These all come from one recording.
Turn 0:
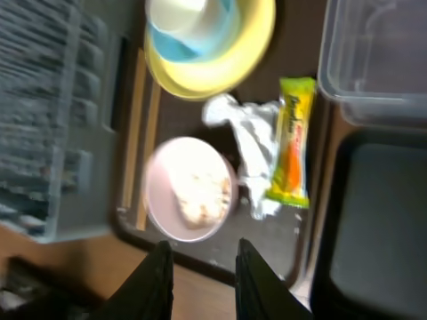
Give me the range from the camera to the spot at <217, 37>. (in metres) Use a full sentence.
The picture puts the spot at <217, 37> at a depth of 0.319 m.
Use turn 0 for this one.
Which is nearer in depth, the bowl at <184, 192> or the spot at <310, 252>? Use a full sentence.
Between the bowl at <184, 192> and the spot at <310, 252>, the one that comes first in depth is the spot at <310, 252>.
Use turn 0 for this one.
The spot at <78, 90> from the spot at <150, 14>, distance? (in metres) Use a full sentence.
The spot at <78, 90> and the spot at <150, 14> sit about 0.149 m from each other.
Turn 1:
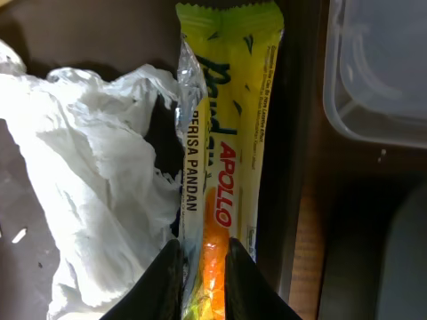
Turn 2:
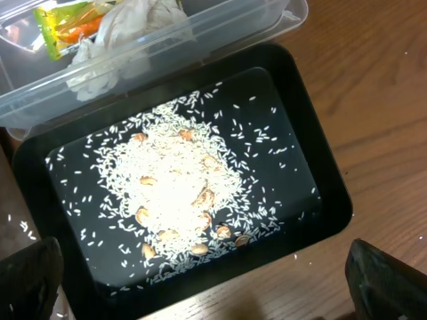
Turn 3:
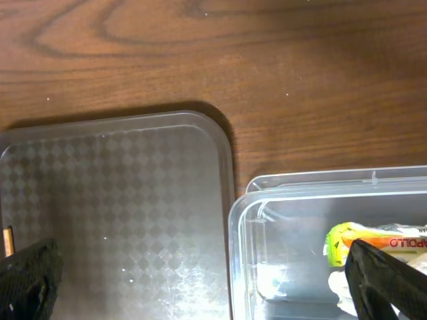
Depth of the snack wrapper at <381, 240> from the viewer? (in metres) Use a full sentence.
The picture puts the snack wrapper at <381, 240> at a depth of 0.249 m.
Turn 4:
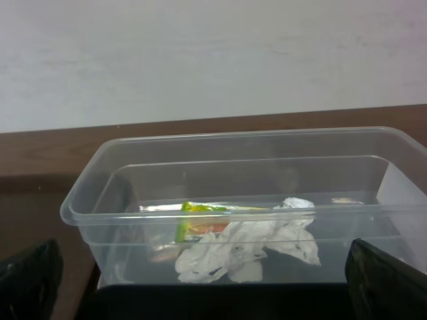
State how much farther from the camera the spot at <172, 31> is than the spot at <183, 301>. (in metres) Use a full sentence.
Subtracting the depth of the spot at <183, 301> from that of the spot at <172, 31> gives 0.288 m.
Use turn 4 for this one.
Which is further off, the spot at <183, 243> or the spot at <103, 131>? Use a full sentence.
Given the spot at <183, 243> and the spot at <103, 131>, the farther one from the lens is the spot at <103, 131>.
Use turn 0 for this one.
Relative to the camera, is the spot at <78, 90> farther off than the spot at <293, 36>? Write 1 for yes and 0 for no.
1
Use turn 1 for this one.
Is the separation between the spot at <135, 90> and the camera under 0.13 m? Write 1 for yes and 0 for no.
1
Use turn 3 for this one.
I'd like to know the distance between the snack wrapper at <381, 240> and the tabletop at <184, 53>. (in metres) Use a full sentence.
As the crow flies, the snack wrapper at <381, 240> to the tabletop at <184, 53> is 0.254 m.
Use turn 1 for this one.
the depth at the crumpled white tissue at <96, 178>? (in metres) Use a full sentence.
The depth of the crumpled white tissue at <96, 178> is 0.094 m.
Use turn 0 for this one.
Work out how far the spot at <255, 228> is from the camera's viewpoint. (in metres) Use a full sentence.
Measured from the camera, the spot at <255, 228> is 0.336 m away.
